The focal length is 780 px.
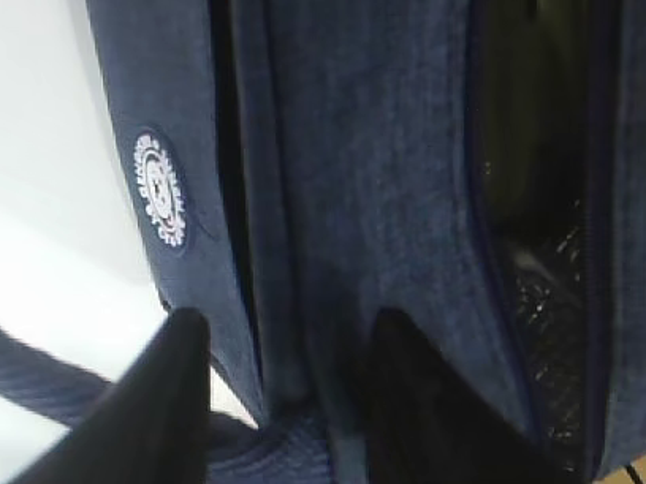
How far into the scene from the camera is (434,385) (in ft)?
0.315

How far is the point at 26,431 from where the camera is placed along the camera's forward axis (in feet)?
1.050

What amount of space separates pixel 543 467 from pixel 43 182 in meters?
0.249

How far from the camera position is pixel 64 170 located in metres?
0.291

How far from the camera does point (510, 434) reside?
0.087m

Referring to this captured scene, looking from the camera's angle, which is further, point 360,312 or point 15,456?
point 15,456

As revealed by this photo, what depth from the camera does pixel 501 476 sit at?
7.8cm

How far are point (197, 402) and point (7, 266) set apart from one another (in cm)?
22.0

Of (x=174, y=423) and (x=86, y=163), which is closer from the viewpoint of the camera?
(x=174, y=423)

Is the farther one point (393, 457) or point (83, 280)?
point (83, 280)

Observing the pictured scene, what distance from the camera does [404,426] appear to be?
95 mm

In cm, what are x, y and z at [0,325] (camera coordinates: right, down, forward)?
(-12.5, 3.2, 30.2)

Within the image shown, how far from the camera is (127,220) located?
0.305 metres

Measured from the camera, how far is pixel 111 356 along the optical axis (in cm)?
32.2

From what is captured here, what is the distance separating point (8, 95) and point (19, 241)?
0.185 feet

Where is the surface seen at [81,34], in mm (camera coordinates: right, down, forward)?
(-89, -76, 277)
